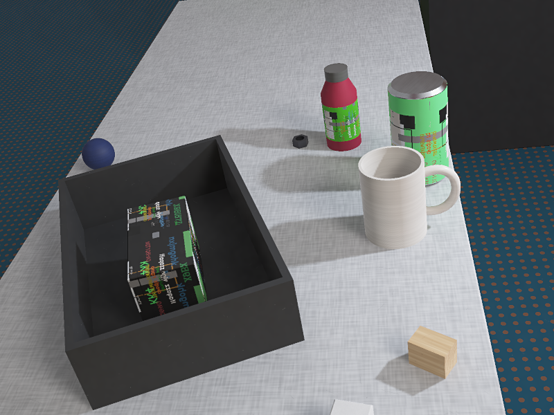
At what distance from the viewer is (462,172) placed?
6.911 feet

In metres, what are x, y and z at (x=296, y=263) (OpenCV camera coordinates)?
(0.020, 0.060, 0.733)

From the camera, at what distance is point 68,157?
2603 mm

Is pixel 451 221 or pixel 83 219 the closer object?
pixel 451 221

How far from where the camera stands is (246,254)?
2.480ft

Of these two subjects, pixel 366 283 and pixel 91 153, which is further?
pixel 91 153

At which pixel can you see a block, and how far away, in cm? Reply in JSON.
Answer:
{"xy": [432, 351], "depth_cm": 56.9}

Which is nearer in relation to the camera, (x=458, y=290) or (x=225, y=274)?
(x=458, y=290)

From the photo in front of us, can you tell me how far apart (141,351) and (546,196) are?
1619mm

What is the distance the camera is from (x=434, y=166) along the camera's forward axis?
0.706 m

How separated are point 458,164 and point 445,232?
4.813 ft

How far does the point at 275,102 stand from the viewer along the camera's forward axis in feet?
3.489

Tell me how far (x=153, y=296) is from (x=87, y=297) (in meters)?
0.112

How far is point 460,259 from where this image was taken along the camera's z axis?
69.9 centimetres

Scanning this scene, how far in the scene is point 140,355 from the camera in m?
0.593

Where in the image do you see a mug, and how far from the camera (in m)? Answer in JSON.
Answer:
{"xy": [399, 197], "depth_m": 0.690}

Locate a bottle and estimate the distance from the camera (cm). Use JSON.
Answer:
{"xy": [340, 109], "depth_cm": 87.6}

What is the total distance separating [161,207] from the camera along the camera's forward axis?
72.1 cm

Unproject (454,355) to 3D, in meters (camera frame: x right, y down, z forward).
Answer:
(0.150, 0.125, 0.581)

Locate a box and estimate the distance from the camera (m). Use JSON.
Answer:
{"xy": [163, 258], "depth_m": 0.647}

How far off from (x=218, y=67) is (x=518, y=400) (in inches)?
35.26
